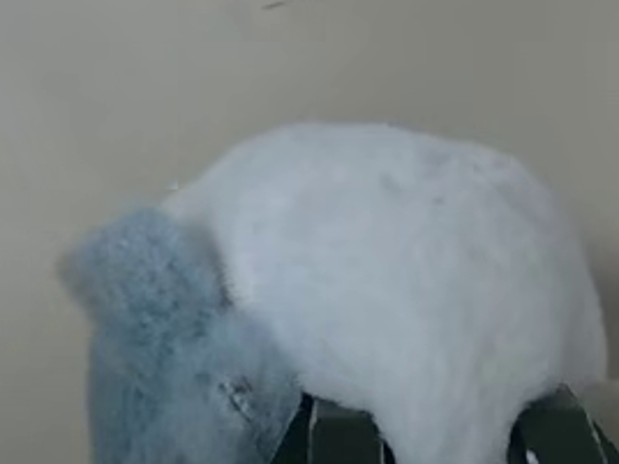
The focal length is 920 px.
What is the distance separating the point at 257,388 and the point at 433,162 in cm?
2.8

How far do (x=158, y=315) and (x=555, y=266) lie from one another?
0.132ft

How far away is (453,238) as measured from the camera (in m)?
0.083

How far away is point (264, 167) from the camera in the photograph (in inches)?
3.86

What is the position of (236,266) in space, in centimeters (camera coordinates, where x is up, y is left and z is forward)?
(-0.4, 0.7, 9.3)

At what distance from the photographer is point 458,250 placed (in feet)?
0.269

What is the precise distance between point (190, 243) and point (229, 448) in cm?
2.3

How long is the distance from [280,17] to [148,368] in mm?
120

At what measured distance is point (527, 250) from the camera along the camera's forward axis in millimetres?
84

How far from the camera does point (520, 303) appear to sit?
0.080 metres

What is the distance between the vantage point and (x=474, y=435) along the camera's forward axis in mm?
74

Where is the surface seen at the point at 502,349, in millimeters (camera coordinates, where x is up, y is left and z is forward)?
(-10, -16, 77)

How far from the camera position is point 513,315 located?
7.9 centimetres

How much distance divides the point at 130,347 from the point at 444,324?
0.118 ft

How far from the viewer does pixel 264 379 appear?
86 millimetres

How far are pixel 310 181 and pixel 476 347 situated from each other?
0.026 meters

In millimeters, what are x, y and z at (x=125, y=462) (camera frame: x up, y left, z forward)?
(-25, 20, 96)

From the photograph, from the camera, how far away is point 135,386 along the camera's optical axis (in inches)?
3.74
